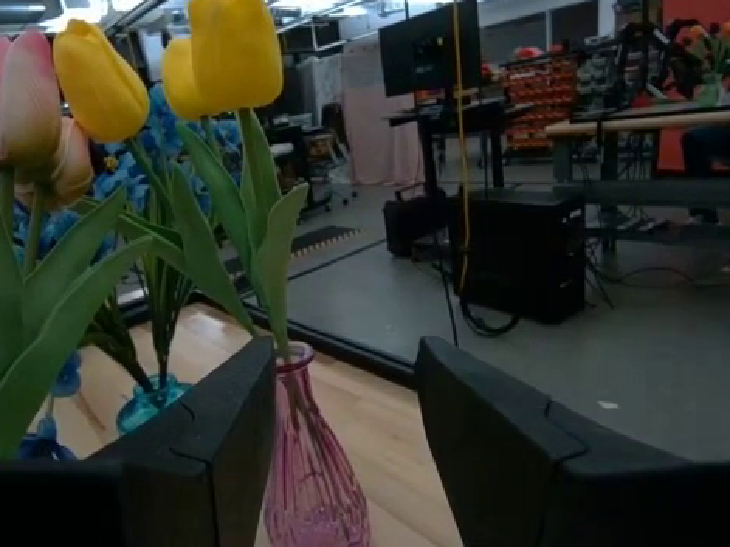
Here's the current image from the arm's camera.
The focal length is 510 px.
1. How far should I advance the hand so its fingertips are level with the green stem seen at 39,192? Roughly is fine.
10 cm.
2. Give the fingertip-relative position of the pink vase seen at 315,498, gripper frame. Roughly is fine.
Left: 0 cm, down: 18 cm, forward: 14 cm.
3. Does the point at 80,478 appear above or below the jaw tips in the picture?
Below.
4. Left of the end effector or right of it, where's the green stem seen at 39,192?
Left.
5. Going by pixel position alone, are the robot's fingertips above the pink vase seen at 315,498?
Yes.
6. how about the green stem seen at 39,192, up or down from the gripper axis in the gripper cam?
Up.
